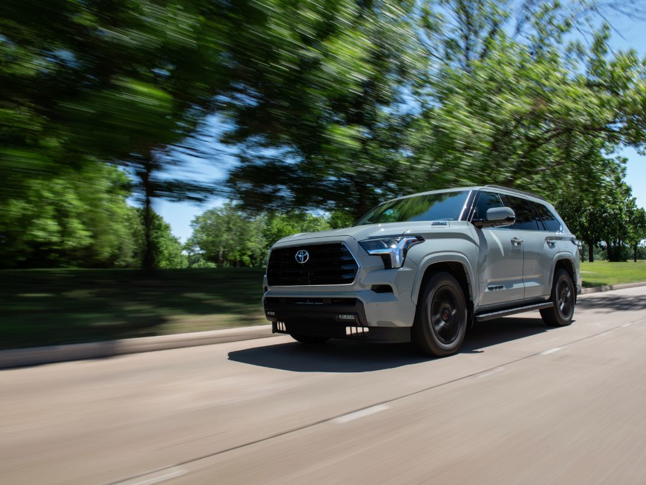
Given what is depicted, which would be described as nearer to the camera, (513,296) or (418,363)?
(418,363)

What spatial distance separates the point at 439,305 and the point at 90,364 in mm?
3840

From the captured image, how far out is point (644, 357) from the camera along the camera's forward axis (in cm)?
596

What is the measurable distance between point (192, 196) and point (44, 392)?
6.17 metres

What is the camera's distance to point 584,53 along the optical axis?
59.4 feet

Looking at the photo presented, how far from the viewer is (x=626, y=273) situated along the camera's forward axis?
3019 cm

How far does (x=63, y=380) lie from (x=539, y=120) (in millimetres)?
14980

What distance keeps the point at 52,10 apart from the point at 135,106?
63.4 inches

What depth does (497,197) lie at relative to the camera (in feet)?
23.9

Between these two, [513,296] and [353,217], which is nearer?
[513,296]

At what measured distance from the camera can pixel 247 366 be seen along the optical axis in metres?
5.53

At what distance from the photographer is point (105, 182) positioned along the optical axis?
46.6ft

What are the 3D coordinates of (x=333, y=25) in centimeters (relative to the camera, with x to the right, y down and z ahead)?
(18, -378, 941)

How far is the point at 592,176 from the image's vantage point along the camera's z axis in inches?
744

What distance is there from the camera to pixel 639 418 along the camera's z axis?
376cm

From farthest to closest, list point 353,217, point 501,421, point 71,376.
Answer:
point 353,217 > point 71,376 > point 501,421

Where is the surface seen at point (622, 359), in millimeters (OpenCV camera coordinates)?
(3241, 1261, 5878)

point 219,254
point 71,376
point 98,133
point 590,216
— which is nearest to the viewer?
point 71,376

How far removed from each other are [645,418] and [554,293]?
4764 mm

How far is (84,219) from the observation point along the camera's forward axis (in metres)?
22.5

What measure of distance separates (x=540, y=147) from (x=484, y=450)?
16393 mm

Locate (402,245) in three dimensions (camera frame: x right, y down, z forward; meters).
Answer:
(0.80, 0.03, 5.45)

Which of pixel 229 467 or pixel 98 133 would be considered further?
pixel 98 133
